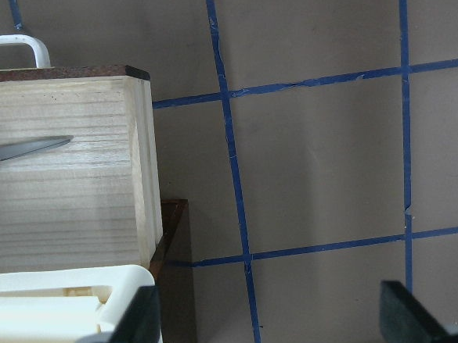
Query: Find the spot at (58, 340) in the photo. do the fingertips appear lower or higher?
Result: In the photo, the fingertips appear higher than the spot at (58, 340).
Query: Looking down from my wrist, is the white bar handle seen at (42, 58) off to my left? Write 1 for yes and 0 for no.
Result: 1
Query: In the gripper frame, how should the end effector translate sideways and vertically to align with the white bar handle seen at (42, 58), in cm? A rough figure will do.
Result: You'd move 19 cm to the left and 13 cm up.
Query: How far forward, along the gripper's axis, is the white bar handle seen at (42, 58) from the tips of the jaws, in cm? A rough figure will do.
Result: Still 18 cm.
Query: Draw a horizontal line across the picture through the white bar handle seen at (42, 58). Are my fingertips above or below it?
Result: In the picture, the fingertips are below the white bar handle seen at (42, 58).
